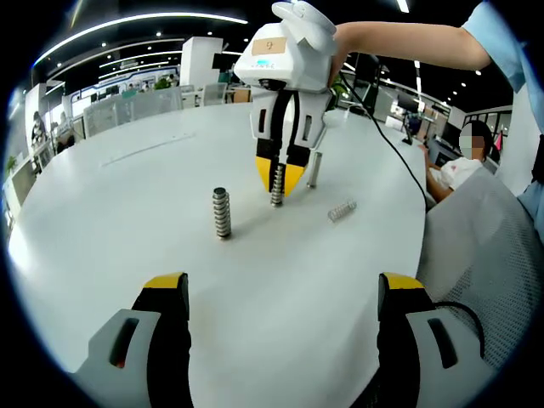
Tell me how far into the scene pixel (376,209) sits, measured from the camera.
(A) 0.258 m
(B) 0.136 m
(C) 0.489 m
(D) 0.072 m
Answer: A
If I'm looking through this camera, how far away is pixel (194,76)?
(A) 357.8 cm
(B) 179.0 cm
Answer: A
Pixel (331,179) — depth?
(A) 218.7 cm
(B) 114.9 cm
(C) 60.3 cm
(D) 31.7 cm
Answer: D
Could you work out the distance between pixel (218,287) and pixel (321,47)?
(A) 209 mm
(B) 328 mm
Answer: A
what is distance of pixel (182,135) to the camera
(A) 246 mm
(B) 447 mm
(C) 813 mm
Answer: B
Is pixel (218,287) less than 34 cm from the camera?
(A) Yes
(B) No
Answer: A
